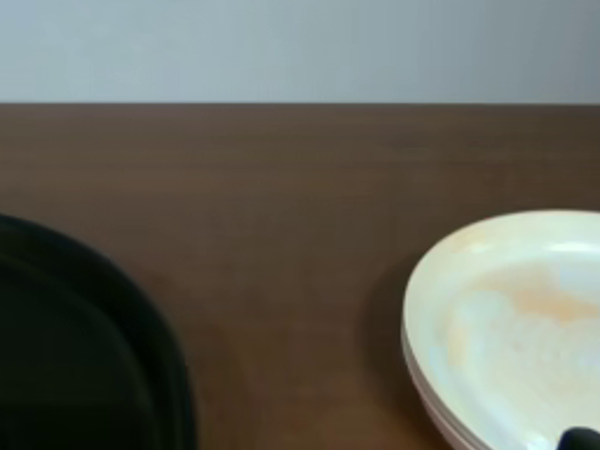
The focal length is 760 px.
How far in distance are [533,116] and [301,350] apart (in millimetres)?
339

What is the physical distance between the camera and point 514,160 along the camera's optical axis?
55.7 cm

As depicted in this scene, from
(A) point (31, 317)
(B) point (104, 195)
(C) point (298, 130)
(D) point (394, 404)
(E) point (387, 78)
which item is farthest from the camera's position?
(E) point (387, 78)

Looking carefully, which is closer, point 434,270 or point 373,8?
point 434,270

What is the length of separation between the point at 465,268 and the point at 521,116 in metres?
0.263

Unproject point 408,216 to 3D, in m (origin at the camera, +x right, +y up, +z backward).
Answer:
(0.065, 0.006, -0.485)

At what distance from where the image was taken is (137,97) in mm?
635

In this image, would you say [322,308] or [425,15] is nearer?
[322,308]

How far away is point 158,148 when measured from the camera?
0.557 m

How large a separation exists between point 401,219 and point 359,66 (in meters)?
0.198

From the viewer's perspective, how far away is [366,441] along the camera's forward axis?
0.328 meters

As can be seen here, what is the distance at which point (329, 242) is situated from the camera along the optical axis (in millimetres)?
455

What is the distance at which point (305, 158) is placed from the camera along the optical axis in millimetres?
548

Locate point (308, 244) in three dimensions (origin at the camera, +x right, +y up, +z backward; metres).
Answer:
(0.003, -0.011, -0.454)

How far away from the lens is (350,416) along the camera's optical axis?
339 mm

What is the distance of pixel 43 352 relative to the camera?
35.8 cm

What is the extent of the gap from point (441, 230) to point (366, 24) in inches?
8.68

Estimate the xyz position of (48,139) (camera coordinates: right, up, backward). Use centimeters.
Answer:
(-19.4, 6.6, -56.4)

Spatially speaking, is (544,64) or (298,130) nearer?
(298,130)

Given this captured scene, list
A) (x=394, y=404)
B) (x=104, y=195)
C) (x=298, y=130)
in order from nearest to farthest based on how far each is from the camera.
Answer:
(x=394, y=404) < (x=104, y=195) < (x=298, y=130)

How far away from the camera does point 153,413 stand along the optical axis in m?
0.326

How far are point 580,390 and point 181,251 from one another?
8.42 inches

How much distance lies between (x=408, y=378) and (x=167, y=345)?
4.36 inches
